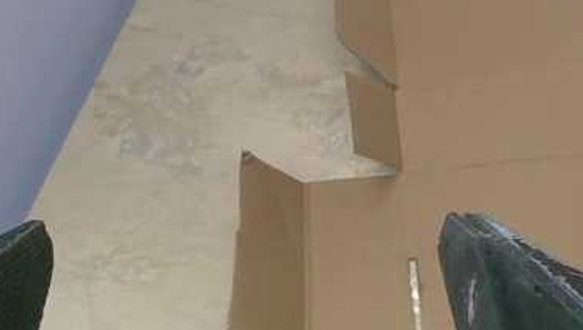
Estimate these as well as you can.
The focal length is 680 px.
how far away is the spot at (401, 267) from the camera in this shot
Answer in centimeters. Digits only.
40.9

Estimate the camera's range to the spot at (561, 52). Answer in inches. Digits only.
18.3

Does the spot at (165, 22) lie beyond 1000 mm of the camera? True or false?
false

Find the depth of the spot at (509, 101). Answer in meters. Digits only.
0.454

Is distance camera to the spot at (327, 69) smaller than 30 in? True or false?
true

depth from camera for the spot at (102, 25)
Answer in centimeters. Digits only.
58.6

